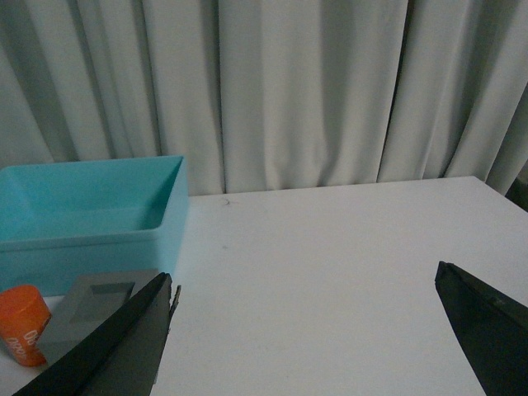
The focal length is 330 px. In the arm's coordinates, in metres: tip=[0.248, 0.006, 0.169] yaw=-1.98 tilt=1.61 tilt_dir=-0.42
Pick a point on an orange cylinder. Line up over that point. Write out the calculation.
Orange cylinder: at (22, 324)
Going straight down, the gripper lands: below the image
Error right in the image ≈ -0.263 m
Error up in the image ≈ 0.162 m
Image right, in the arm's axes = (cos(yaw), sin(yaw)) = (cos(-1.98), sin(-1.98)) = (-0.398, -0.917)
Image up, in the arm's axes = (-sin(yaw), cos(yaw)) = (0.917, -0.398)
Move = error right · image right + error up · image up = -0.263 · (-0.398, -0.917) + 0.162 · (0.917, -0.398) = (0.253, 0.177) m
Target = tip + move = (0.248, 0.006) + (0.253, 0.177) = (0.501, 0.183) m
Length of the move = √(0.253² + 0.177²) = 0.309 m
Lined up already (within 0.02 m)? 0.309 ≥ 0.02, so no
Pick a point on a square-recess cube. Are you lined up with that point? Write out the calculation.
Square-recess cube: at (95, 301)
Going straight down, the gripper lands: below the image
Error right in the image ≈ -0.200 m
Error up in the image ≈ 0.189 m
Image right, in the arm's axes = (cos(yaw), sin(yaw)) = (cos(-1.98), sin(-1.98)) = (-0.398, -0.917)
Image up, in the arm's axes = (-sin(yaw), cos(yaw)) = (0.917, -0.398)
Move = error right · image right + error up · image up = -0.200 · (-0.398, -0.917) + 0.189 · (0.917, -0.398) = (0.253, 0.108) m
Target = tip + move = (0.248, 0.006) + (0.253, 0.108) = (0.501, 0.114) m
Length of the move = √(0.253² + 0.108²) = 0.275 m
Lined up (within 0.02 m)? 0.275 ≥ 0.02, so no
